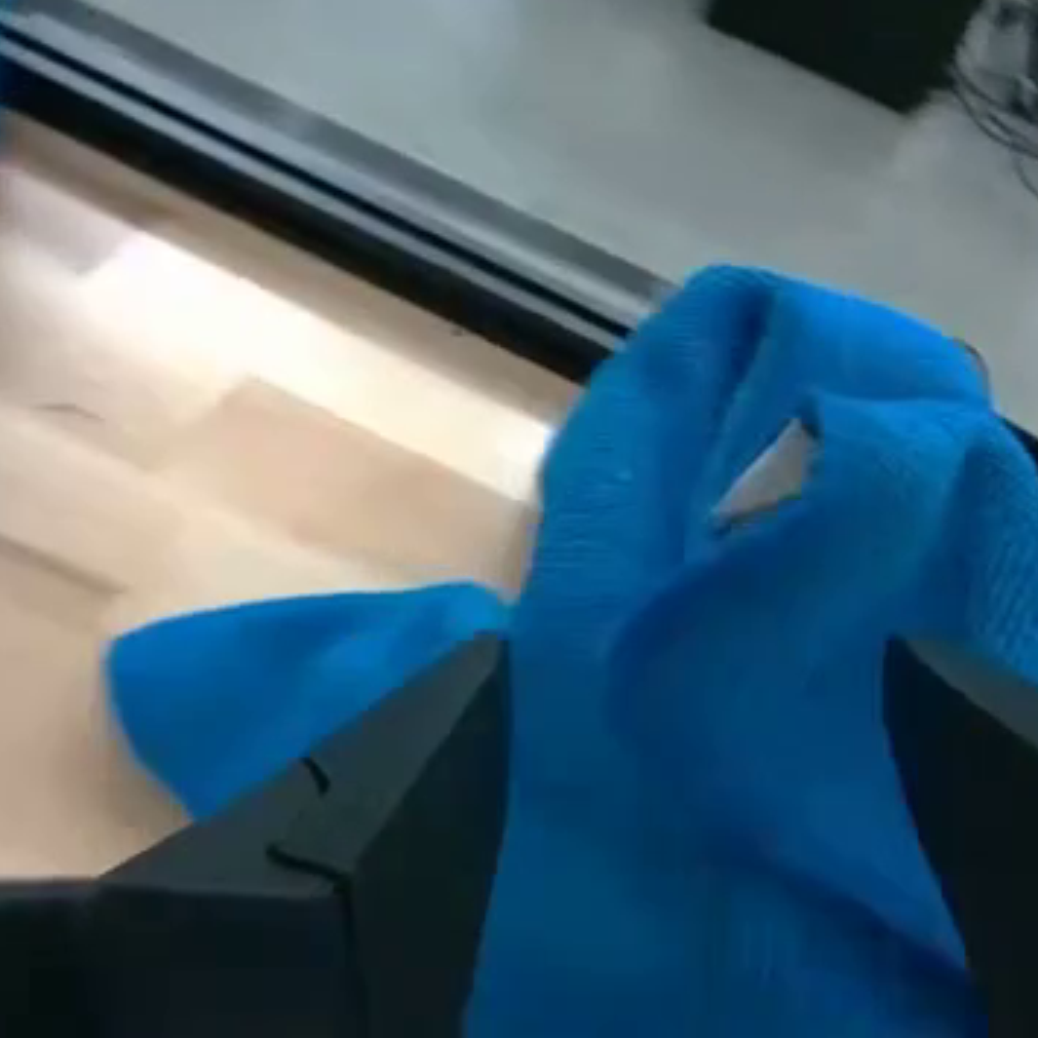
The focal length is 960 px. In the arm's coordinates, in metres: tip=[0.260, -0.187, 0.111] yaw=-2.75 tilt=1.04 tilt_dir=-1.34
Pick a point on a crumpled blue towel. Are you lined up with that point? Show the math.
Crumpled blue towel: pixel (770, 542)
Spot straight below the gripper: (651, 768)
Error right in the picture ≈ 0.006 m
Error up in the picture ≈ 0.018 m
Picture right, in the arm's axes = (cos(yaw), sin(yaw)) = (cos(-2.75), sin(-2.75)) = (-0.924, -0.382)
Picture up, in the arm's axes = (-sin(yaw), cos(yaw)) = (0.382, -0.924)
Move = error right * picture right + error up * picture up = 0.006 * (-0.924, -0.382) + 0.018 * (0.382, -0.924) = (0.001, -0.019) m
Goal = tip + move = (0.260, -0.187) + (0.001, -0.019) = (0.261, -0.206) m
Length of the move = sqrt(0.001^2 + (-0.019)^2) = 0.019 m
Lined up (within 0.02 m)? 0.019 < 0.02, so yes
